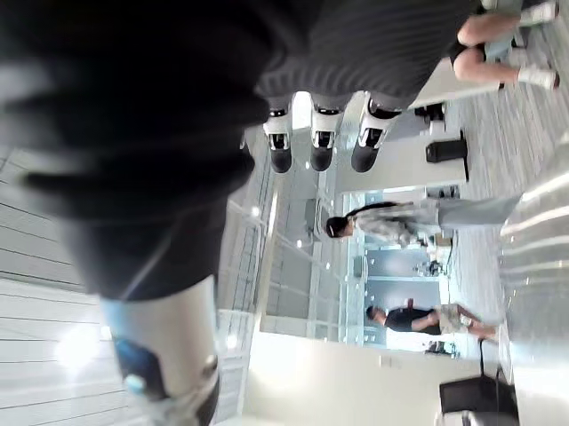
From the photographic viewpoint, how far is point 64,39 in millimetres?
40

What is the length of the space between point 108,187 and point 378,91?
0.301ft

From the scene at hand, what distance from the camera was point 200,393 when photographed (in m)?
0.07

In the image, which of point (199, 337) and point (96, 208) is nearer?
point (96, 208)

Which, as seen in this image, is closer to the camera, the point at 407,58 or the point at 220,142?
the point at 220,142

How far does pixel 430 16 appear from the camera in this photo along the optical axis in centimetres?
6.4

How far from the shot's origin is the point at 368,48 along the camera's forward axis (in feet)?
0.24

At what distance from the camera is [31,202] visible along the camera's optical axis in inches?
2.01

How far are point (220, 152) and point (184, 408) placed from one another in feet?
0.22

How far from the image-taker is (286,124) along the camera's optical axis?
15.2cm

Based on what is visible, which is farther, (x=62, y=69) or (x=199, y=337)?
(x=199, y=337)

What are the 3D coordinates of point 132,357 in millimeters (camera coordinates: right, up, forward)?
(-36, -33, 67)

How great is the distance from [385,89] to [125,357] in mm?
113

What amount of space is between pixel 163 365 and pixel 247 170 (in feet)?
0.17

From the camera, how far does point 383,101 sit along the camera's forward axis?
107 mm

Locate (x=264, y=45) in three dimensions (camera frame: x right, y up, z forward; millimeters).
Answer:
(-3, 36, 54)

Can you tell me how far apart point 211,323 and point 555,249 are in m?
0.45

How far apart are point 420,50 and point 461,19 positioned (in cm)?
1.1

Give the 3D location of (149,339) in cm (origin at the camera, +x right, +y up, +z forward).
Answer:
(-3.1, -2.8, 6.5)

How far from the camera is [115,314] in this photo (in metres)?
0.06

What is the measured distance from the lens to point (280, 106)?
0.13 metres
